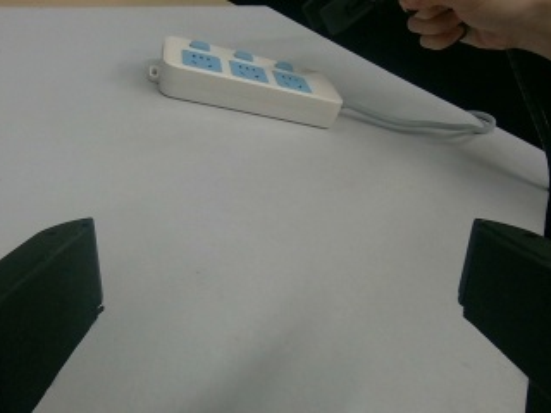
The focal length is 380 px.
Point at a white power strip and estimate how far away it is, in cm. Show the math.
Pixel: (207, 73)
Edges: (161, 63), (341, 100)
Apparent span = √((341 − 161)² + (100 − 63)²) = 184 px
Actual span ≈ 16.2 cm
Depth = focal length × actual span ÷ apparent span = 380 × 16.2 ÷ 184 = 33.5 cm
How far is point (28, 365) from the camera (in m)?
0.064
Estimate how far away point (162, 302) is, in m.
0.175
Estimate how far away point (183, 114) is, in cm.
30.2
